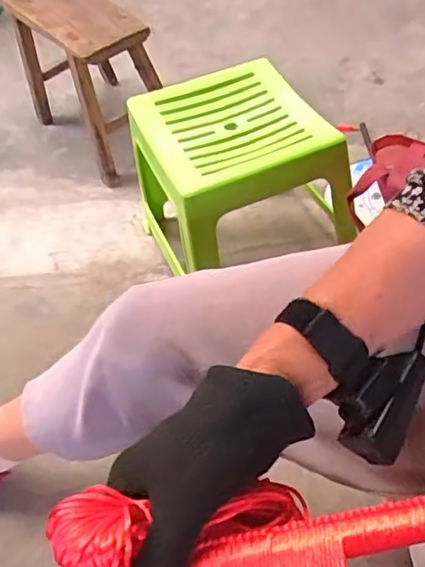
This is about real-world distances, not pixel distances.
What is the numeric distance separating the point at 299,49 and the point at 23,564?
3.956 ft

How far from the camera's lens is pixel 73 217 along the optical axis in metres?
1.17

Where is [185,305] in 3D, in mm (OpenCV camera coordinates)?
(-22, 19, 502)

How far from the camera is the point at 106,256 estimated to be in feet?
3.54

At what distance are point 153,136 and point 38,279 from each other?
0.38m

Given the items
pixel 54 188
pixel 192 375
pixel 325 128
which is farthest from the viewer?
pixel 54 188

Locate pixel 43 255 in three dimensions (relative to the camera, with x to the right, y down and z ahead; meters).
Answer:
(-0.317, -0.052, 1.124)

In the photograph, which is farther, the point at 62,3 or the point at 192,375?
the point at 62,3

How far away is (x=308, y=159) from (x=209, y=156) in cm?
14.4

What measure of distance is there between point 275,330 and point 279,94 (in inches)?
25.22

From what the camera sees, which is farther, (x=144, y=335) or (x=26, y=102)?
(x=26, y=102)

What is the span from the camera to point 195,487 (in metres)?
0.29

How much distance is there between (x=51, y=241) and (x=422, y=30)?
992mm

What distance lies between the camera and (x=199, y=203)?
76.6cm

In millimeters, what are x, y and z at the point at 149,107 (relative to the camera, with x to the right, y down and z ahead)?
(-93, -269, 901)

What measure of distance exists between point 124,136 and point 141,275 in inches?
13.84

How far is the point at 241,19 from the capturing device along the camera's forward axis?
145.7 centimetres

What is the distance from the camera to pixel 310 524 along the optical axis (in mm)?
291

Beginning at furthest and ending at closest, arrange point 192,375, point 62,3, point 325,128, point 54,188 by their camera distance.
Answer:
point 54,188 → point 62,3 → point 325,128 → point 192,375

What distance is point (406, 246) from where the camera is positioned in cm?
33.4

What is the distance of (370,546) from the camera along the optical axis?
0.926 feet

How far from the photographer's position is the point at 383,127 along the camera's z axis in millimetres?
1232

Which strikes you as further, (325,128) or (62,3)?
(62,3)
